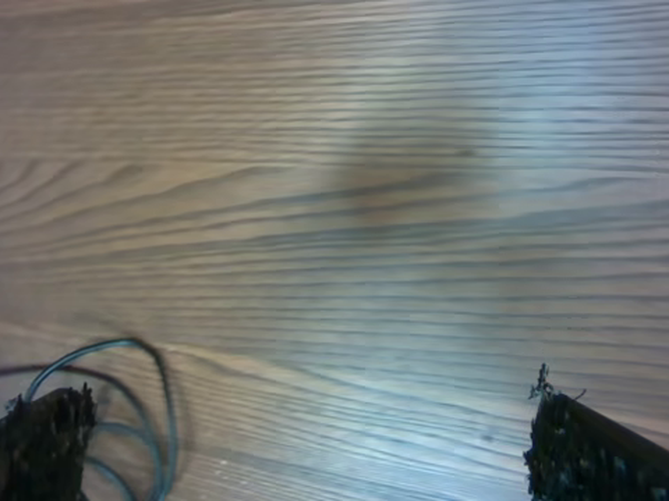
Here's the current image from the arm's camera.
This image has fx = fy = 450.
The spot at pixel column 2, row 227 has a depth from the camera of 31.3 centimetres.
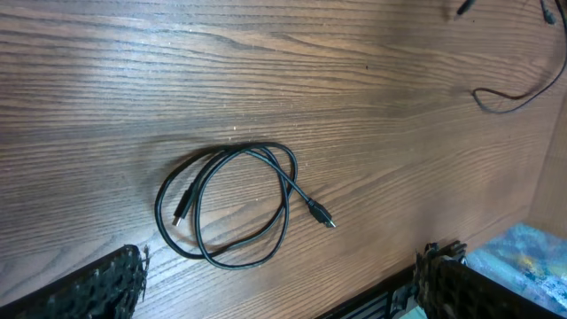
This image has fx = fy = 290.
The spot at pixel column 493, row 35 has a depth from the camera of 46.4 centimetres.
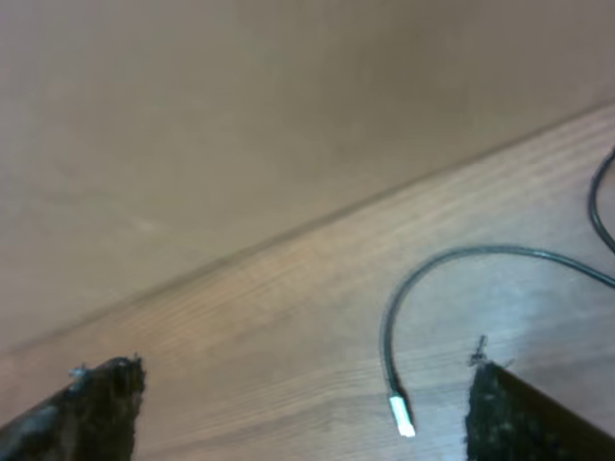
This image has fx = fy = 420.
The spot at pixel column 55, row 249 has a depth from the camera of 35.3 centimetres.
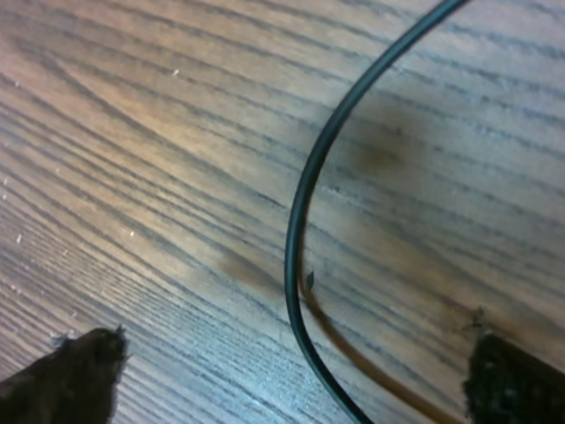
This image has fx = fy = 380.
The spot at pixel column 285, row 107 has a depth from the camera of 11.5 centimetres.
